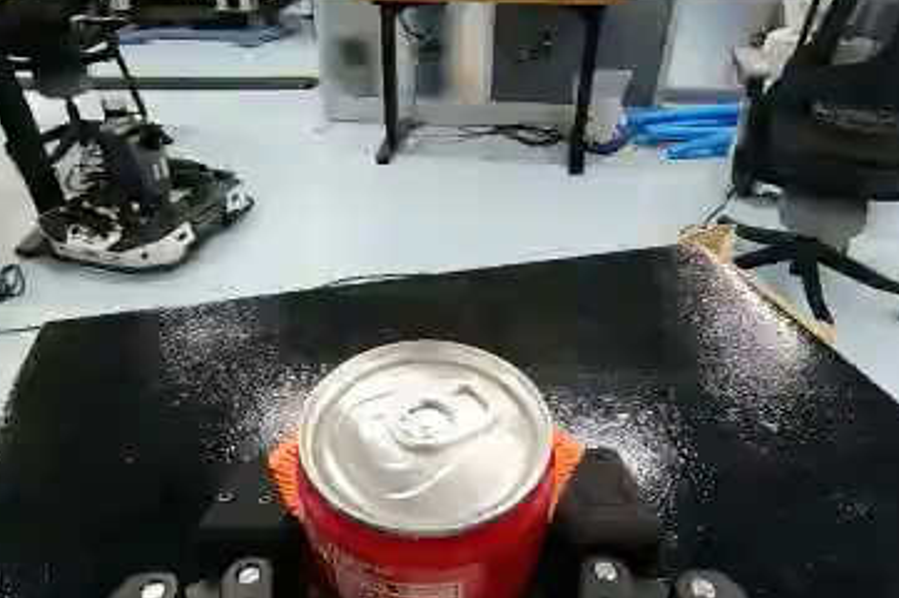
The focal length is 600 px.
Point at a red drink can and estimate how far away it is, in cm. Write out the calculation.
Position in the image: (424, 439)
Endpoints: (310, 539), (541, 539)
Apparent size = 541 - 310 = 231 px
Physical size ≈ 5.1 cm
Depth = focal length · physical size / apparent size = 600 · 5.1 / 231 = 13.2 cm
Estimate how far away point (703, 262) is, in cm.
43.1
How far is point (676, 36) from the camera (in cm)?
280.7
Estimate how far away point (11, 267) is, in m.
1.989
